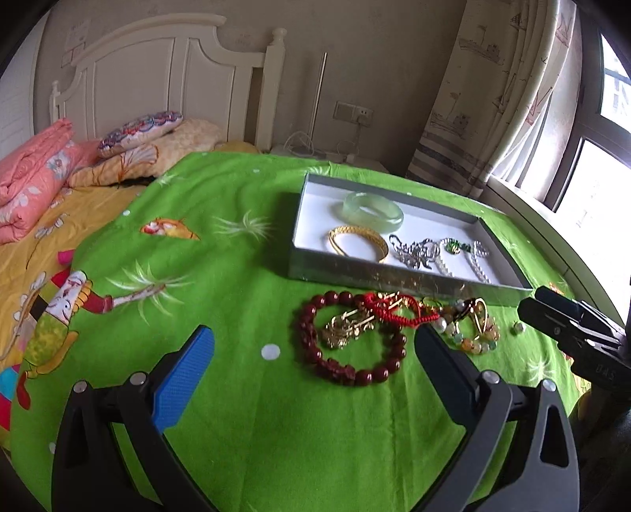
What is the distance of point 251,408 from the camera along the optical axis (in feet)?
0.385

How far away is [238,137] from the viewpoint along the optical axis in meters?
0.956

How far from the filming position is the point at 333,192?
0.321 m

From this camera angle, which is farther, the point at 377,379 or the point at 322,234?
the point at 322,234

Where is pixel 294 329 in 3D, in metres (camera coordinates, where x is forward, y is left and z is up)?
(0.165, 0.014, -0.049)

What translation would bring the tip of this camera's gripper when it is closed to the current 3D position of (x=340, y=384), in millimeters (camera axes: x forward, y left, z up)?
(8, -17, -44)

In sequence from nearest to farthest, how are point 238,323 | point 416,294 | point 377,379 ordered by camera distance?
point 377,379, point 238,323, point 416,294

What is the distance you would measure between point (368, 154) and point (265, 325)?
1091 mm

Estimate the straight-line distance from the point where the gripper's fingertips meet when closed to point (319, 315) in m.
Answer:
0.048

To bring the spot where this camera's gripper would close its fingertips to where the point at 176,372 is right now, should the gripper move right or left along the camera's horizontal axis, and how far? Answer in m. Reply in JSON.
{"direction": "left", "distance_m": 0.050}

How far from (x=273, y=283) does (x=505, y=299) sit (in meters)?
0.255

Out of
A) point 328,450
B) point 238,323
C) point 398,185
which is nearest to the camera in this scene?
point 328,450

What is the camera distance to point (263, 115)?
2.920 feet

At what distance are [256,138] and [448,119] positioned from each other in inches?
31.05

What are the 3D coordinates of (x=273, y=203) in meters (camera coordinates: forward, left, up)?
(0.289, 0.050, 0.069)

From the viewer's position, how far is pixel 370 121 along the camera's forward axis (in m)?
0.963

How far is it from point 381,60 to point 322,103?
346 mm

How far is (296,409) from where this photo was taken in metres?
0.122

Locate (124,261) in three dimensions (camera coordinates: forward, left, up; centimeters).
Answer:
(17.3, 17.3, -0.2)

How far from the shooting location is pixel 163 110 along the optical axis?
81.3cm

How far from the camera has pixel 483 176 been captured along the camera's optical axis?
566 millimetres

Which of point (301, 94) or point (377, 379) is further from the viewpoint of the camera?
point (301, 94)

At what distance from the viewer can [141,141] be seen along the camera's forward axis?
599 mm

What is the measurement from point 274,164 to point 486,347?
40.2cm

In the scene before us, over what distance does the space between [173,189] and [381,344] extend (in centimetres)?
30.9

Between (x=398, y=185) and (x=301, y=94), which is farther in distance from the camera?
(x=301, y=94)

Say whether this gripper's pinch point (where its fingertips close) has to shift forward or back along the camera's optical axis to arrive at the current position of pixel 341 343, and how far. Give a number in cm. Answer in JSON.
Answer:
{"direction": "forward", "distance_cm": 2.9}
